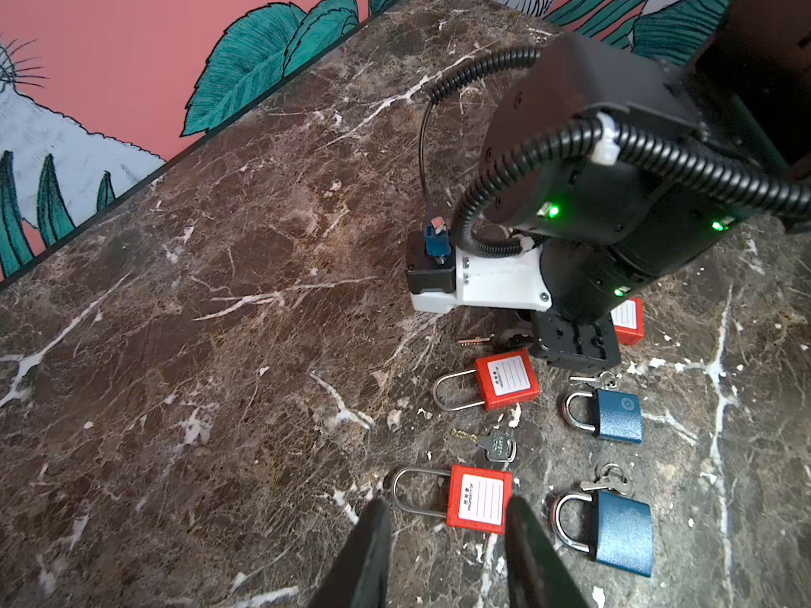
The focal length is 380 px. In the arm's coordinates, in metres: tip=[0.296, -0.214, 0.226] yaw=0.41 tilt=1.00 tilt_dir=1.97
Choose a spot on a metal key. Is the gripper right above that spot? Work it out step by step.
Metal key: pixel (497, 443)
Spot straight below the gripper: (434, 535)
Gap right in the image: about 0.050 m
Gap up in the image: about 0.061 m
Image right, in the arm's axes = (cos(yaw), sin(yaw)) = (cos(0.41), sin(0.41)) = (0.917, 0.399)
Image up, in the arm's axes = (-sin(yaw), cos(yaw)) = (-0.399, 0.917)
Move = gap right * image right + gap up * image up = 0.050 * (0.917, 0.399) + 0.061 * (-0.399, 0.917) = (0.022, 0.076) m
Goal = tip + move = (0.296, -0.214) + (0.022, 0.076) = (0.318, -0.138) m
Length of the move = sqrt(0.022^2 + 0.076^2) = 0.079 m
Lined up (within 0.02 m)? 0.079 >= 0.02, so no
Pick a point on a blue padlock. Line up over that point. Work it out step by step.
Blue padlock: pixel (617, 426)
Spot straight below the gripper: (434, 535)
Gap right in the image: about 0.147 m
Gap up in the image: about 0.070 m
Image right, in the arm's axes = (cos(yaw), sin(yaw)) = (cos(0.41), sin(0.41)) = (0.917, 0.399)
Image up, in the arm's axes = (-sin(yaw), cos(yaw)) = (-0.399, 0.917)
Move = gap right * image right + gap up * image up = 0.147 * (0.917, 0.399) + 0.070 * (-0.399, 0.917) = (0.107, 0.123) m
Goal = tip + move = (0.296, -0.214) + (0.107, 0.123) = (0.403, -0.091) m
Length of the move = sqrt(0.107^2 + 0.123^2) = 0.163 m
Lined up to begin with (within 0.02 m)? 0.163 >= 0.02, so no
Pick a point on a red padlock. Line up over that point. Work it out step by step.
Red padlock: pixel (509, 387)
Spot straight below the gripper: (434, 535)
Gap right in the image: about 0.060 m
Gap up in the image: about 0.098 m
Image right, in the arm's axes = (cos(yaw), sin(yaw)) = (cos(0.41), sin(0.41)) = (0.917, 0.399)
Image up, in the arm's axes = (-sin(yaw), cos(yaw)) = (-0.399, 0.917)
Move = gap right * image right + gap up * image up = 0.060 * (0.917, 0.399) + 0.098 * (-0.399, 0.917) = (0.016, 0.114) m
Goal = tip + move = (0.296, -0.214) + (0.016, 0.114) = (0.312, -0.100) m
Length of the move = sqrt(0.016^2 + 0.114^2) = 0.115 m
Lined up to begin with (within 0.02 m)? 0.115 >= 0.02, so no
